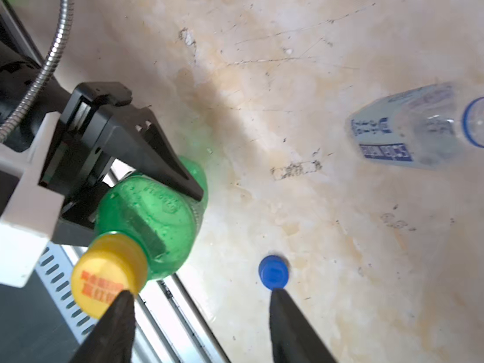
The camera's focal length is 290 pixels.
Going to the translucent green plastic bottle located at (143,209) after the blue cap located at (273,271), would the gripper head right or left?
left

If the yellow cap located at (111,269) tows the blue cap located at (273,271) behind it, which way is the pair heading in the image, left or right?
left

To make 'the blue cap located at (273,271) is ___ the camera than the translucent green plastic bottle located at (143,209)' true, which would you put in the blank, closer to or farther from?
farther from

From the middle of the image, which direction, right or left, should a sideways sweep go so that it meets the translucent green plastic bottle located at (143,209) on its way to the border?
left

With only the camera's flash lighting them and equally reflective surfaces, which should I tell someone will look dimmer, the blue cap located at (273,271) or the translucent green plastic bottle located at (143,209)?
the blue cap

